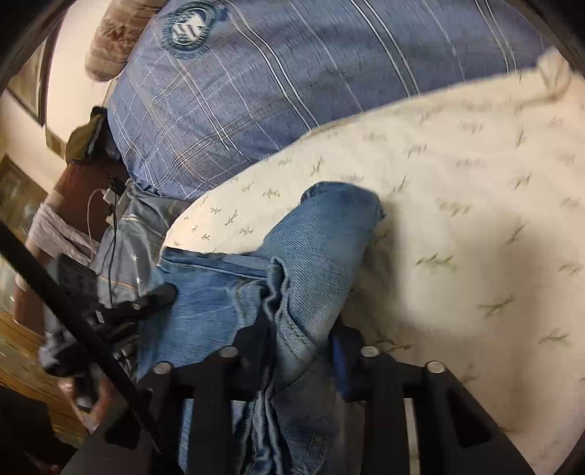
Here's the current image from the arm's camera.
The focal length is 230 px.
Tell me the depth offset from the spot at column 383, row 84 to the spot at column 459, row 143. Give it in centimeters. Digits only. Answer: -7.0
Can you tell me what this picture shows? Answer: A dark gripper is at a bunched piece of blue fabric over a cream printed cloth, with a blue checked pillow-like item behind it.
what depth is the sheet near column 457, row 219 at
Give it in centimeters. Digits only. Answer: 13.1
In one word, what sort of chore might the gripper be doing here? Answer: Folding
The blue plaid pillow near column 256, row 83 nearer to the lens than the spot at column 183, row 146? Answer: yes
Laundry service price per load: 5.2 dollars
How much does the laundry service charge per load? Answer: 5.2 dollars
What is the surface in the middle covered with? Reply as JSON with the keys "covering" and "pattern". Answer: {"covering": "cream fabric", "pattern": "small leaf-like print"}
